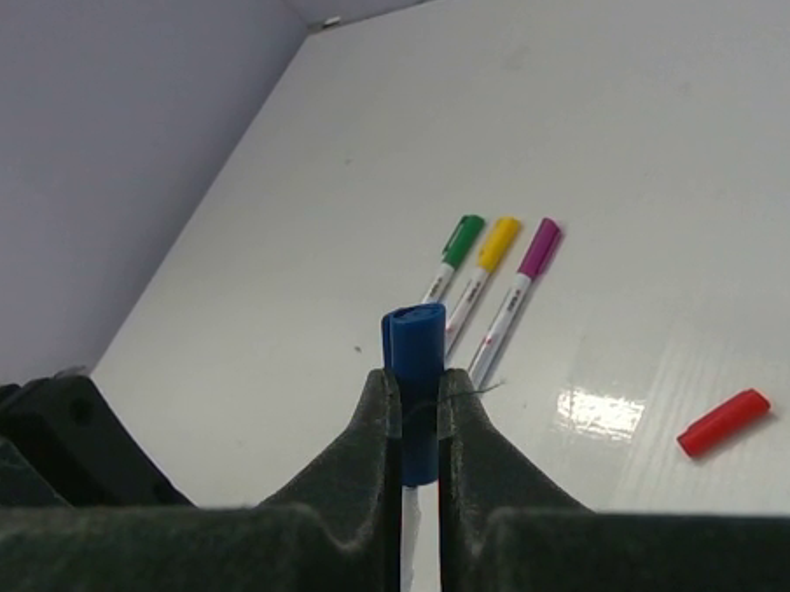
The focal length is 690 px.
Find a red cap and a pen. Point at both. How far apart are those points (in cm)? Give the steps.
Red cap: pixel (743, 407), depth ≈ 29.9 cm
Pen: pixel (542, 247), depth ≈ 42.1 cm
Difference in the image plane ≈ 10.7 cm
Depth difference = 42.1 - 29.9 = 12.2 cm
Total distance = sqrt(difference in the image plane^2 + depth difference^2) = sqrt(10.7^2 + 12.2^2) = 16.2 cm
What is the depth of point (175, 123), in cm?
78.2
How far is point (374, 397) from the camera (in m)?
0.125
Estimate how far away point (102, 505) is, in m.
0.176
